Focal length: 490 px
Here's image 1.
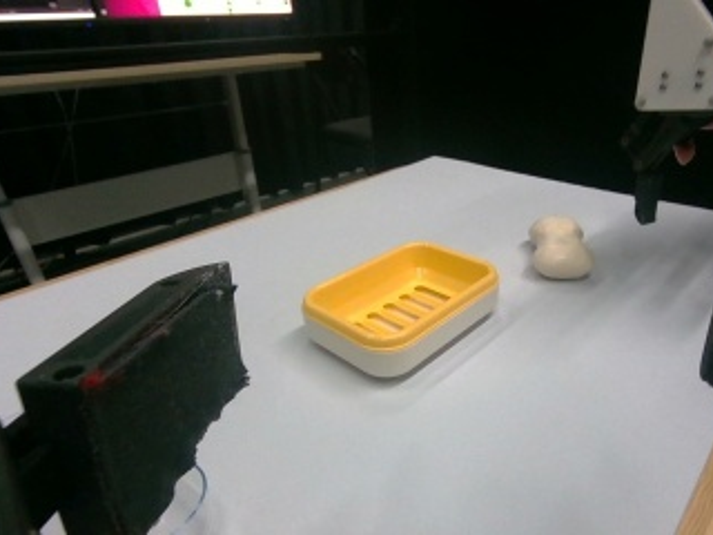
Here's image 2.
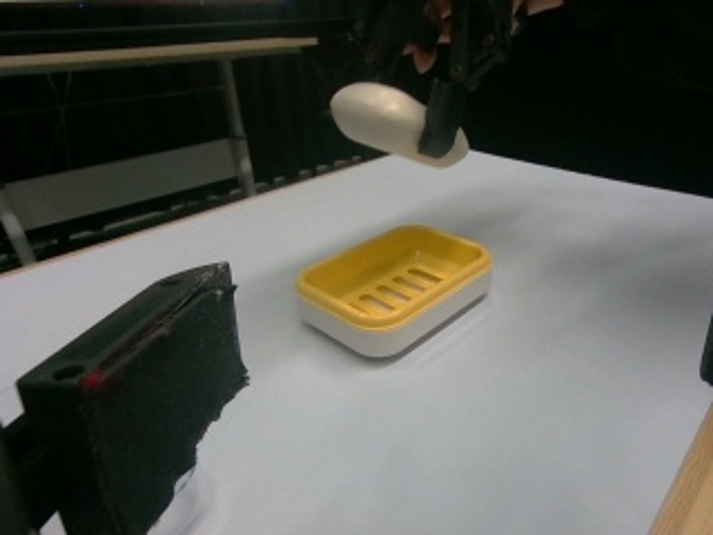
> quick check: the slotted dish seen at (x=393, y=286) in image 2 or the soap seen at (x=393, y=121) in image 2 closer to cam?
The soap.
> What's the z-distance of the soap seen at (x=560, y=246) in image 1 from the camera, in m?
About 0.415 m.
